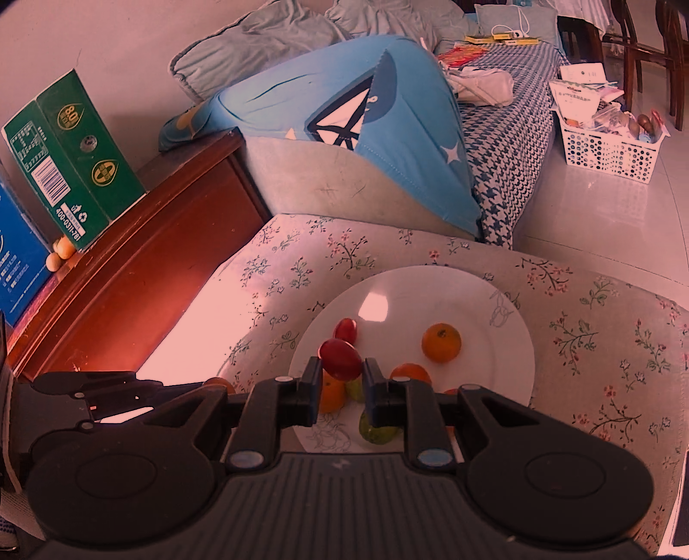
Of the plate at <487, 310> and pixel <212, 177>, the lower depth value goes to the plate at <487, 310>.
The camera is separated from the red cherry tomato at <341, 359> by 13cm.
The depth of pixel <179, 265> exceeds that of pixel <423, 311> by 13cm.
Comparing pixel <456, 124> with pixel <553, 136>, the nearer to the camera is pixel <456, 124>.
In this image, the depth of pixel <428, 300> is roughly 27cm.
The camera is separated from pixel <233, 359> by 32cm.
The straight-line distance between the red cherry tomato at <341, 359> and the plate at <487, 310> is 16cm.
